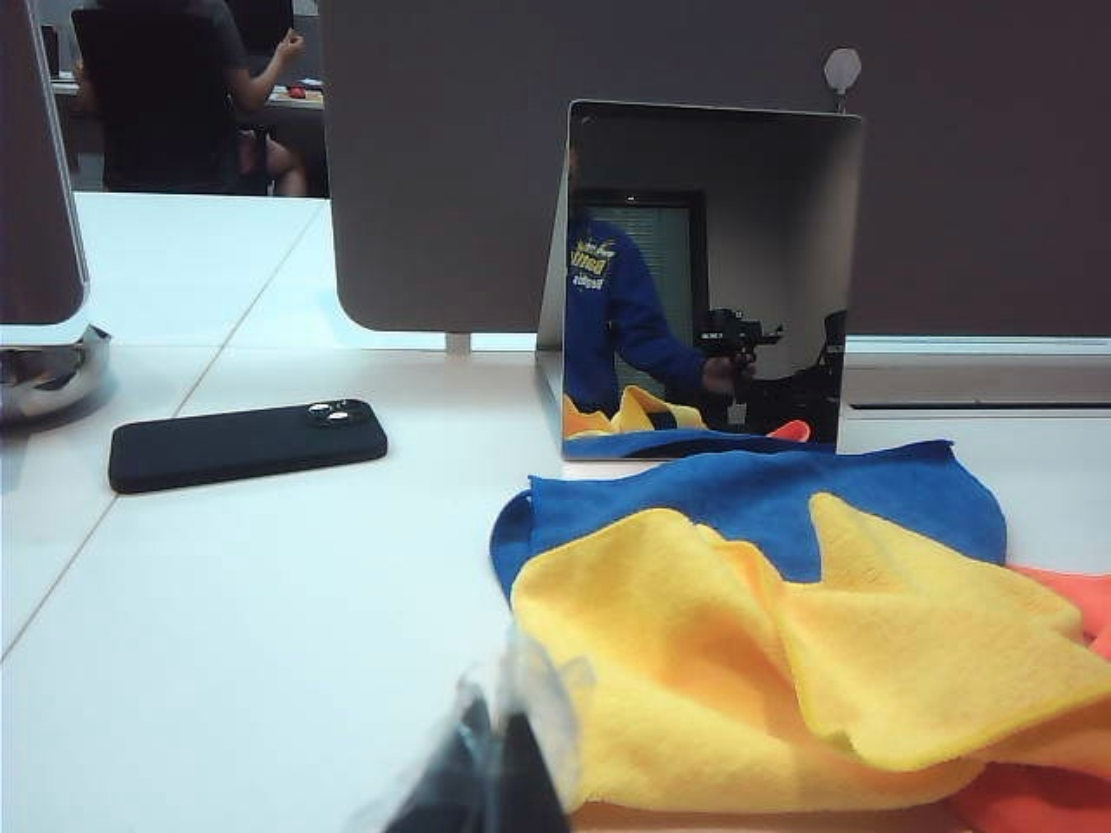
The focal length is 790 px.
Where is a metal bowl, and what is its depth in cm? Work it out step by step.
Pixel: (44, 380)
Edge pixels: (47, 345), (62, 408)
Size in the image = sqrt((62 - 47)^2 + (408 - 345)^2) = 65 px
Actual size: about 4.3 cm
Depth = focal length * actual size / size in the image = 790 * 4.3 / 65 = 52.3 cm
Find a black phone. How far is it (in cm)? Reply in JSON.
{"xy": [334, 432], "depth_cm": 52.3}
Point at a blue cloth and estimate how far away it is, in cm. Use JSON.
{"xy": [750, 495], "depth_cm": 48.0}
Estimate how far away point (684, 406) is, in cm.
56.0
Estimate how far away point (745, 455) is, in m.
0.49
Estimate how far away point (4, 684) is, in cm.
32.1
